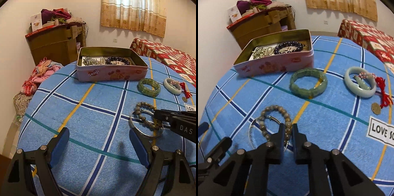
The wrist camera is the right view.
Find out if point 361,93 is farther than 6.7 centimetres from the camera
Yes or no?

yes

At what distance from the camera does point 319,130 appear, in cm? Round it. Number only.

12

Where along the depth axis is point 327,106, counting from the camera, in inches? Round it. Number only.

5

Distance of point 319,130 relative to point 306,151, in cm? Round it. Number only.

5

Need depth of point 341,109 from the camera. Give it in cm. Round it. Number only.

13

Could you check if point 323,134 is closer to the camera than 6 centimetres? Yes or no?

no

